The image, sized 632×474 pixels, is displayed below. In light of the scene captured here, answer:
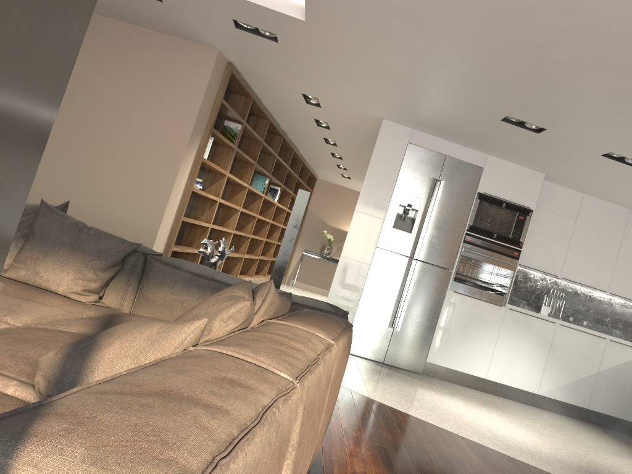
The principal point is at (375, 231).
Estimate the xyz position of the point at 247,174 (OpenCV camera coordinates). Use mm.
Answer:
(-1727, -761, 7299)

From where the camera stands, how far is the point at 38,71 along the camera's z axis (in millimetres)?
261

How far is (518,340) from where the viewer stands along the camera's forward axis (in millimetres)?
5947

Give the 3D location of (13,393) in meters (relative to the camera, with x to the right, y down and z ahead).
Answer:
(-0.85, 0.38, 1.27)

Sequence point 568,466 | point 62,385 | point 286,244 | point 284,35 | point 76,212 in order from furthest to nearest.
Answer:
point 76,212 > point 284,35 > point 568,466 > point 286,244 > point 62,385

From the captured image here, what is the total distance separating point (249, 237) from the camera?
816 cm

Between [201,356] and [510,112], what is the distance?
385 centimetres

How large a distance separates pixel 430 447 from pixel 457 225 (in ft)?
9.78

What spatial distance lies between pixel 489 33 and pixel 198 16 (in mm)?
2555

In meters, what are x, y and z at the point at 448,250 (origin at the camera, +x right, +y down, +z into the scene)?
(0.79, 0.21, 5.88)

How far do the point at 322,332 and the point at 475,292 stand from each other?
13.6ft

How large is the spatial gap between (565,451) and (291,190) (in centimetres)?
698

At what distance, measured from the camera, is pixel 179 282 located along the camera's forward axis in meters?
2.65

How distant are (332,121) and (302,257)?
5640mm

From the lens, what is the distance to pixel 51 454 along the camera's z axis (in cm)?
58

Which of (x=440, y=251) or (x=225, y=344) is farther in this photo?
(x=440, y=251)

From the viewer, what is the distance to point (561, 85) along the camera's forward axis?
3675 millimetres

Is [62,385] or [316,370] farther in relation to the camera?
[316,370]

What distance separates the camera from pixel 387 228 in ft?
19.1

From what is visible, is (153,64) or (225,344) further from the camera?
(153,64)

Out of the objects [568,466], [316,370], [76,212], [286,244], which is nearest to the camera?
[316,370]

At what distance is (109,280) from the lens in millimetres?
2613

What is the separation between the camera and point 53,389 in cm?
127
